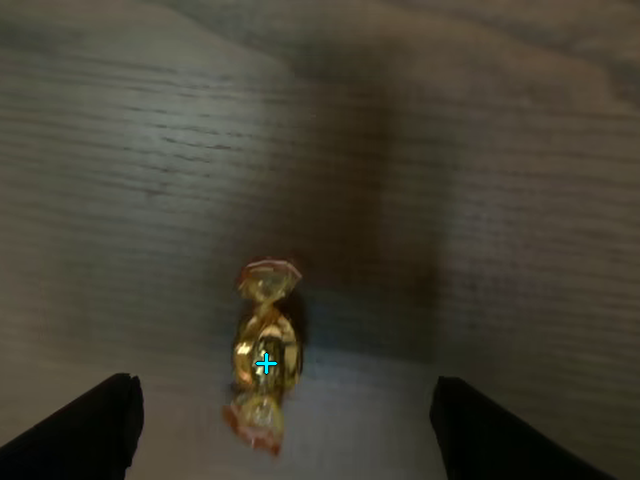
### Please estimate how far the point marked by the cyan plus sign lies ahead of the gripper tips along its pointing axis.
0.012 m

